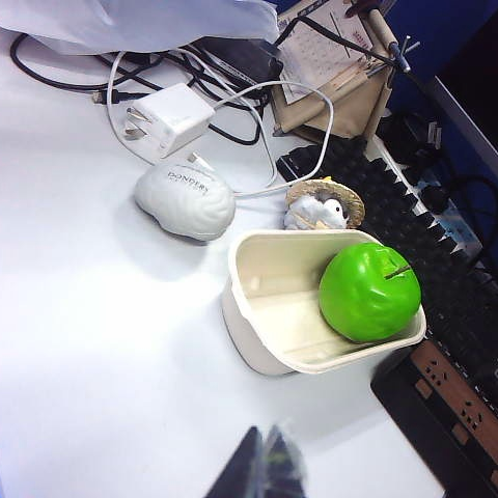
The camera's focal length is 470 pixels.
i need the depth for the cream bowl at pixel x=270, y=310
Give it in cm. I'd estimate 37.6 cm.
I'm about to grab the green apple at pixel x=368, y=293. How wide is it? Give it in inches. 3.2 in or so.
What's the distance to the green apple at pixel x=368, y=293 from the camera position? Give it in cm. It's about 36.2 cm away.
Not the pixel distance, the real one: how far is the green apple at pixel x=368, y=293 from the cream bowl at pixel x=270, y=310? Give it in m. Approximately 0.079 m.
